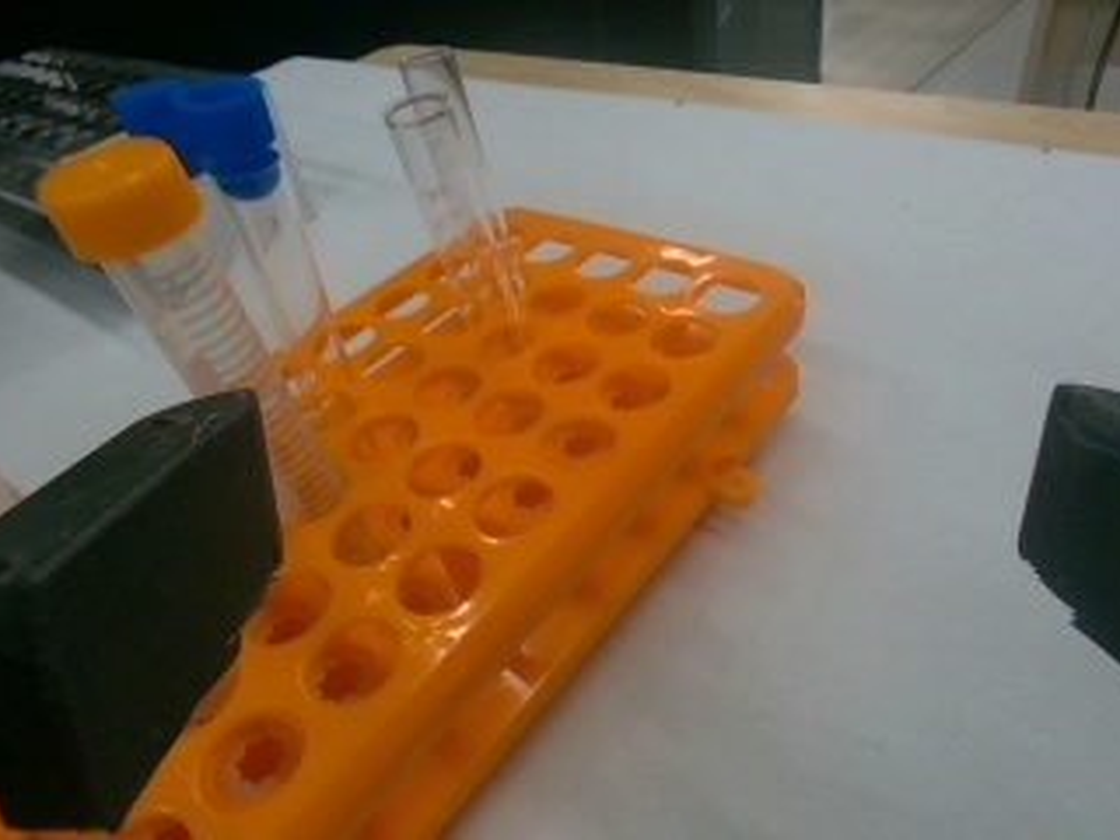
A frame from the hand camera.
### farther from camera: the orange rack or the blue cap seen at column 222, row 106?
In terms of distance to the camera, between the orange rack and the blue cap seen at column 222, row 106 the larger belongs to the orange rack.

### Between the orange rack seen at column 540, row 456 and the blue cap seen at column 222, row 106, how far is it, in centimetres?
The distance of the blue cap seen at column 222, row 106 from the orange rack seen at column 540, row 456 is about 9 centimeters.

